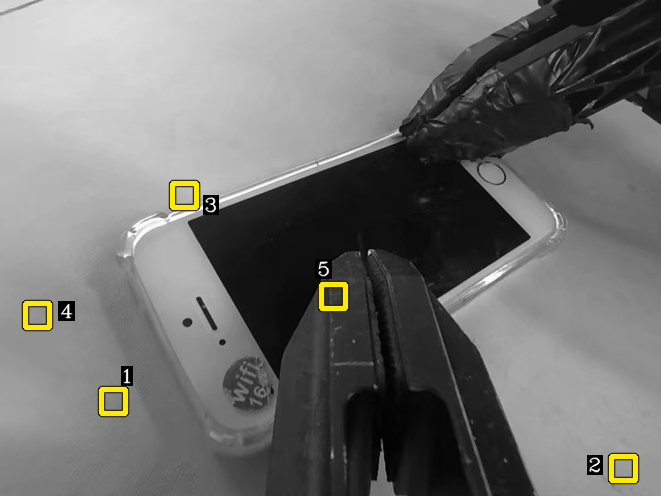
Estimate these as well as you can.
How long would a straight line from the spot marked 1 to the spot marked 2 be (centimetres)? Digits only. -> 12.3
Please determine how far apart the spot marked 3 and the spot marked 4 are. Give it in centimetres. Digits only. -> 4.7
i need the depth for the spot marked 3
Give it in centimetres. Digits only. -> 11.9
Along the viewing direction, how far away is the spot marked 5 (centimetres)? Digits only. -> 7.4
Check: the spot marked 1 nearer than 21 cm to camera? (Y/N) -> Y
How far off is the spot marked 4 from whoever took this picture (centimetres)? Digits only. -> 9.5
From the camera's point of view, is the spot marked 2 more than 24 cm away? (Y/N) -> N
